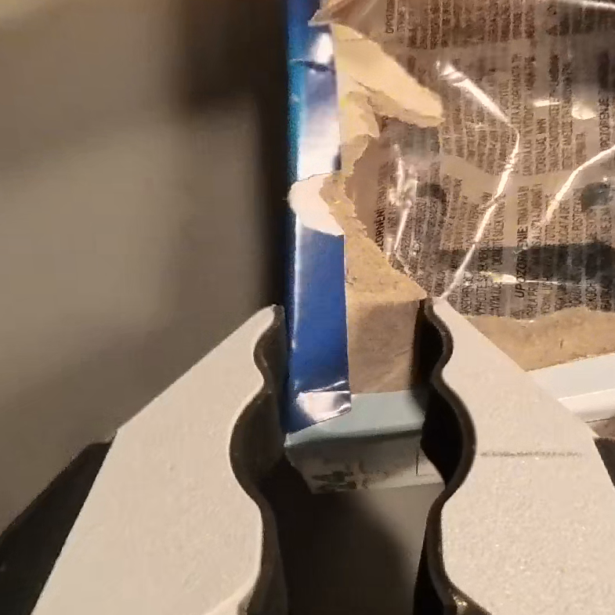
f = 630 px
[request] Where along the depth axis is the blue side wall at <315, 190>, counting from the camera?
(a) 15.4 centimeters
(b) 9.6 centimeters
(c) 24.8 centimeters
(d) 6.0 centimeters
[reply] (a)
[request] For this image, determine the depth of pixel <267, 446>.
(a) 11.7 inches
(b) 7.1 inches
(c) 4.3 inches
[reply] (c)
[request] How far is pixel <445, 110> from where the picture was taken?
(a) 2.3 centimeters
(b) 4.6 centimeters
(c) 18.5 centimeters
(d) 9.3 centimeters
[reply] (c)
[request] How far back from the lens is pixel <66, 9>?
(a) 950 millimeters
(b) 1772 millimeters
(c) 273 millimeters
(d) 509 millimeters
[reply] (c)
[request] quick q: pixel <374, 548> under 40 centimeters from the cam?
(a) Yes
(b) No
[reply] (a)
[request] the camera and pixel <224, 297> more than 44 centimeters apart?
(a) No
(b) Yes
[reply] (a)
